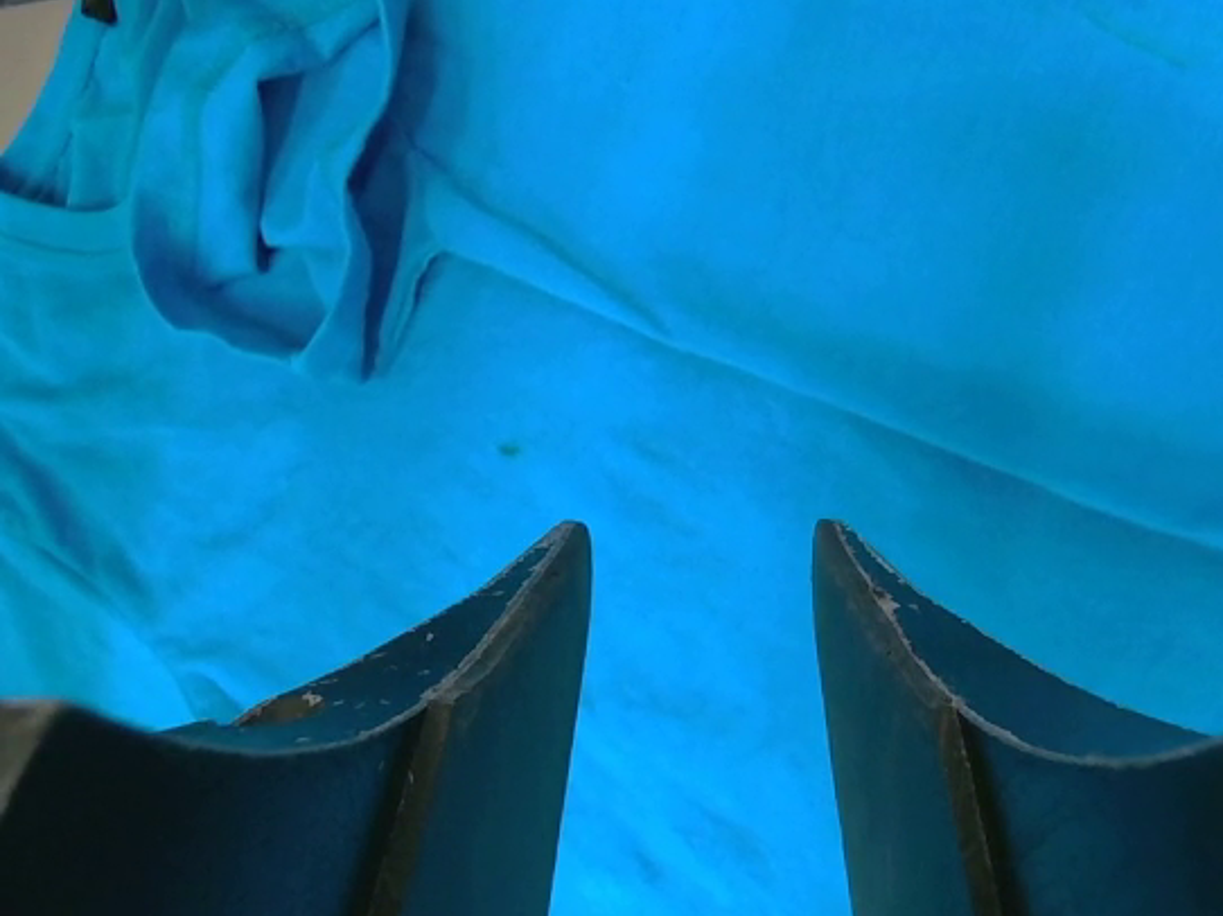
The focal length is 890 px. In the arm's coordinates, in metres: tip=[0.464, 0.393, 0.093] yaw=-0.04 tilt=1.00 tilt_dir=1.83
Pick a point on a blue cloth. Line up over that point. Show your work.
Blue cloth: at (996, 235)
Spot straight below the gripper: (818, 519)
Gap right in the picture ≈ 0.042 m
Gap up in the picture ≈ 0.062 m
Picture right, in the arm's axes = (cos(yaw), sin(yaw)) = (cos(-0.04), sin(-0.04)) = (0.999, -0.040)
Picture up, in the arm's axes = (-sin(yaw), cos(yaw)) = (0.040, 0.999)
Move = gap right · picture right + gap up · picture up = 0.042 · (0.999, -0.040) + 0.062 · (0.040, 0.999) = (0.044, 0.060) m
New position = tip + move = (0.464, 0.393) + (0.044, 0.060) = (0.508, 0.453) m
Length of the move = √(0.044² + 0.060²) = 0.074 m
Lined up before moving (within 0.02 m)? 0.074 ≥ 0.02, so no
